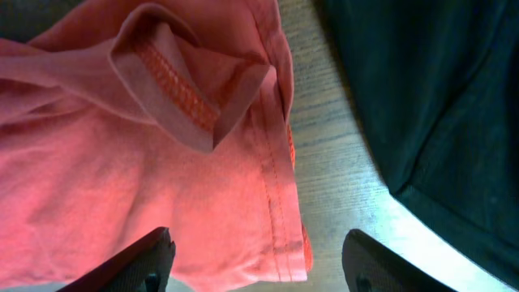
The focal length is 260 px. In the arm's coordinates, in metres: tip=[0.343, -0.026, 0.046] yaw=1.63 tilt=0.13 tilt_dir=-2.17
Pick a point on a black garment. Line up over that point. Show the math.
Black garment: pixel (430, 51)
Spot straight below the gripper: (266, 181)
Gap right in the picture ≈ 0.065 m
Gap up in the picture ≈ 0.065 m
Picture right, in the arm's axes = (cos(yaw), sin(yaw)) = (cos(1.63), sin(1.63)) = (-0.059, 0.998)
Picture up, in the arm's axes = (-sin(yaw), cos(yaw)) = (-0.998, -0.059)
Move = gap right · picture right + gap up · picture up = 0.065 · (-0.059, 0.998) + 0.065 · (-0.998, -0.059) = (-0.069, 0.061) m
Target = tip + move = (0.343, -0.026) + (-0.069, 0.061) = (0.274, 0.035) m
Distance to move = √((-0.069)² + 0.061²) = 0.092 m
Lined up to begin with (within 0.02 m)? 0.092 ≥ 0.02, so no
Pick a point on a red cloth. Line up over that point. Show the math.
Red cloth: pixel (147, 90)
Spot straight below the gripper: (266, 181)
Gap right in the picture ≈ -0.043 m
Gap up in the picture ≈ 0.051 m
Picture right, in the arm's axes = (cos(yaw), sin(yaw)) = (cos(1.63), sin(1.63)) = (-0.059, 0.998)
Picture up, in the arm's axes = (-sin(yaw), cos(yaw)) = (-0.998, -0.059)
Move = gap right · picture right + gap up · picture up = -0.043 · (-0.059, 0.998) + 0.051 · (-0.998, -0.059) = (-0.048, -0.046) m
Target = tip + move = (0.343, -0.026) + (-0.048, -0.046) = (0.295, -0.072) m
Distance to move = √((-0.048)² + (-0.046)²) = 0.066 m
Lined up to begin with (within 0.02 m)? 0.066 ≥ 0.02, so no
